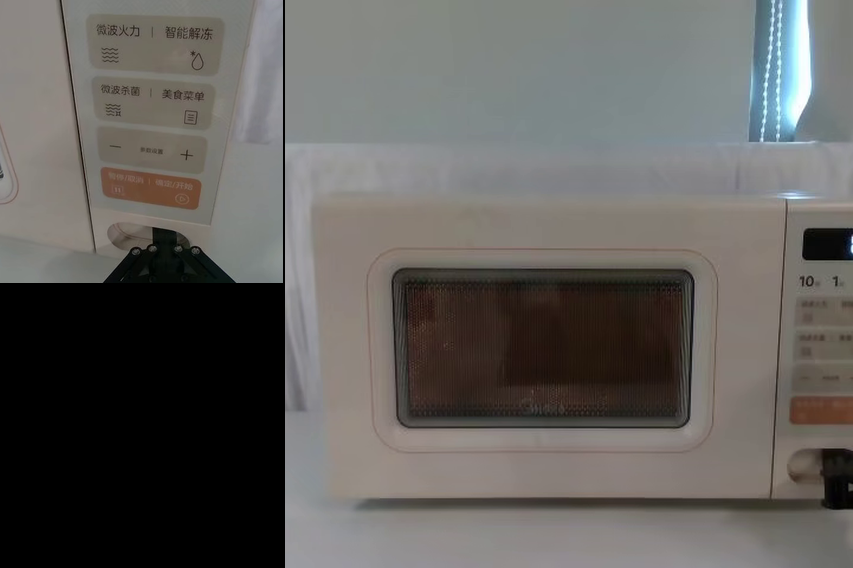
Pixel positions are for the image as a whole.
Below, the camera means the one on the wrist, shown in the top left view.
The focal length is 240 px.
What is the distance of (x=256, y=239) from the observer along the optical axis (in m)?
0.21

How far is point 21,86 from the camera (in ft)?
0.42

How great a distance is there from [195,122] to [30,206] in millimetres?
136

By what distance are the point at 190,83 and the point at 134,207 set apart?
8.6cm

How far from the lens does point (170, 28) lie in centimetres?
9.7

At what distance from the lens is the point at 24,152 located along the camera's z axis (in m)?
0.15

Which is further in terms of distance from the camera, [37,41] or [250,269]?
[250,269]

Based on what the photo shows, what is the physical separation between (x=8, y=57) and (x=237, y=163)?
0.28 metres

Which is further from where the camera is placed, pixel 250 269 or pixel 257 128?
pixel 257 128

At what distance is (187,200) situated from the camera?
5.48 inches

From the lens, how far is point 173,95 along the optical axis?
0.11 m

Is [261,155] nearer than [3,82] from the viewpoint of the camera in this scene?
No

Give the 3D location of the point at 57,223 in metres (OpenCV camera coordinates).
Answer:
(-0.062, 0.061, 0.180)

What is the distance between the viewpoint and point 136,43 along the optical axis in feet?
0.34

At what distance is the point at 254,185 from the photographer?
0.28 meters

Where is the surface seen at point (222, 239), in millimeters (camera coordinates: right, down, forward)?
(73, 89, 214)

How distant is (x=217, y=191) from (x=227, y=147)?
0.03m
